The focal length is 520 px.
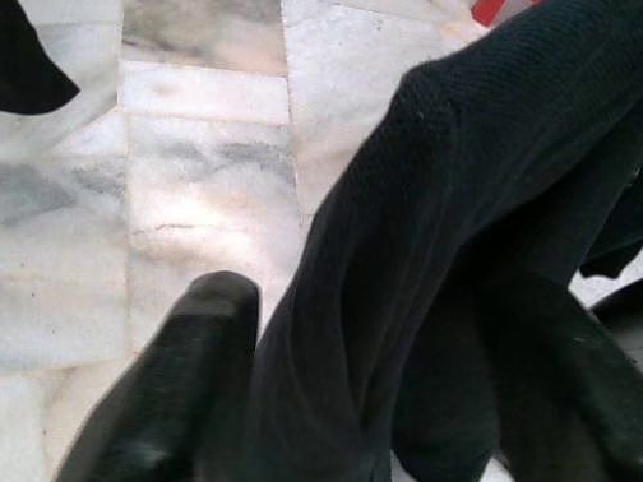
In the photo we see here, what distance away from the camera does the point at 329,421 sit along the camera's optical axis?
0.10 meters

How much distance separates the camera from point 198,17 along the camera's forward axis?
1.03 m

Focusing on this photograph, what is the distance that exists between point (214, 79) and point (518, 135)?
95.9 cm

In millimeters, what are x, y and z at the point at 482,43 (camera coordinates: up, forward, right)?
(30, 79, 25)

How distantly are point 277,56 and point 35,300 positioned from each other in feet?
2.00

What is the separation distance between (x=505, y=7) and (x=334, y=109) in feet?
1.56

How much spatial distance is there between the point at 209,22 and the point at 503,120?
3.490 ft

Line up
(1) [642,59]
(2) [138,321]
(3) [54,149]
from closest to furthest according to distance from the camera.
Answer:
(1) [642,59]
(2) [138,321]
(3) [54,149]

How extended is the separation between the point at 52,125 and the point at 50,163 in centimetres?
7.8

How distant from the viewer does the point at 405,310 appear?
8.2 centimetres

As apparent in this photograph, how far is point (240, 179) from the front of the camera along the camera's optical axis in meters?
0.88

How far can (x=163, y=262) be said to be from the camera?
31.46 inches

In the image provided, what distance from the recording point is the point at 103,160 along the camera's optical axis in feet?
2.86

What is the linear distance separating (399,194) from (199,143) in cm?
87.6

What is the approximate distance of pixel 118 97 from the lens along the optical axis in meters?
0.93

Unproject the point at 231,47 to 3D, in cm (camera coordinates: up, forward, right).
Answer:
(37.0, 100.4, -17.2)

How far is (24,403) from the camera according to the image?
692 millimetres

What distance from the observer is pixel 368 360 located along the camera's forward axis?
87 millimetres

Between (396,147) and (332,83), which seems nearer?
(396,147)

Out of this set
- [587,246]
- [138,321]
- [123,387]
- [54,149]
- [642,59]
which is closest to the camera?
[123,387]

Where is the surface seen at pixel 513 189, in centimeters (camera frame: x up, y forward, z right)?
(0.9, 8.6, 3.2)

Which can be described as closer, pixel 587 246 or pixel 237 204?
pixel 587 246

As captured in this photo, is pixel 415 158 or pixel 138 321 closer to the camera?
pixel 415 158
